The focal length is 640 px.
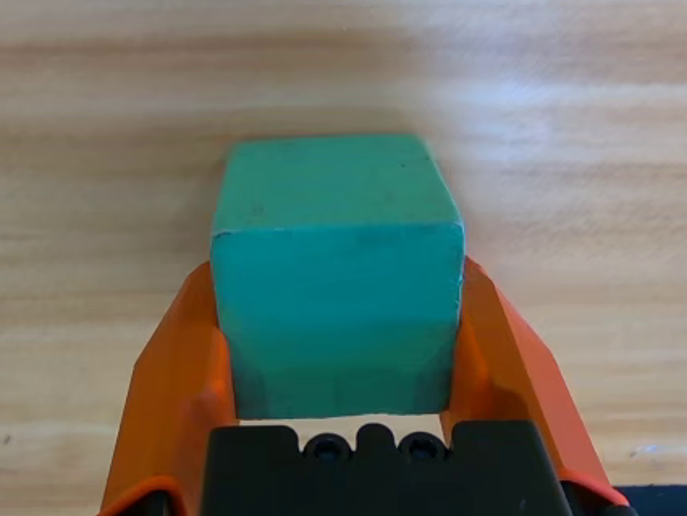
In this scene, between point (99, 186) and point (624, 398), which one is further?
point (624, 398)

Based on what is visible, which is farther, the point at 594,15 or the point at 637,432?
the point at 637,432

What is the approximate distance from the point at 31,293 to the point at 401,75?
103mm

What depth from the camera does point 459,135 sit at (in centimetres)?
13.5

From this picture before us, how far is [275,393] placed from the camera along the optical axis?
0.118 meters

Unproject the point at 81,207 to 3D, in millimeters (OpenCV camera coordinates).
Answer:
(-60, -11, 141)

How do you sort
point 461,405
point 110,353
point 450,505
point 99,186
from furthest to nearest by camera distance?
point 110,353, point 99,186, point 461,405, point 450,505

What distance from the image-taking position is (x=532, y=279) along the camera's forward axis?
0.154m

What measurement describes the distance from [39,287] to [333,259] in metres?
0.087

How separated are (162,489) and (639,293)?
121mm

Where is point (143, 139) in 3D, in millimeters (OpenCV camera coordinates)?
(-43, -25, 133)

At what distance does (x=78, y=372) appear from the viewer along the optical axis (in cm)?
16.5

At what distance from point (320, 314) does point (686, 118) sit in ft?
0.285

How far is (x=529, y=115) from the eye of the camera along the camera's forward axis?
13.3 centimetres

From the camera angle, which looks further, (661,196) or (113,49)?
(661,196)

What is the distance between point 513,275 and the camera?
153mm

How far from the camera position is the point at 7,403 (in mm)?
171

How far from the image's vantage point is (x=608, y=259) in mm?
151

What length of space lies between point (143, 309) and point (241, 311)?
0.187 ft

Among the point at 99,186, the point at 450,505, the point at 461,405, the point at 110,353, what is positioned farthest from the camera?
the point at 110,353

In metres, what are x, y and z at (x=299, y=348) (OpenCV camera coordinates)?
(-0.008, 0.016, 0.113)

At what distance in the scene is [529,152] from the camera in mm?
137

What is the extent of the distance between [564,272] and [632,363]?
35 millimetres
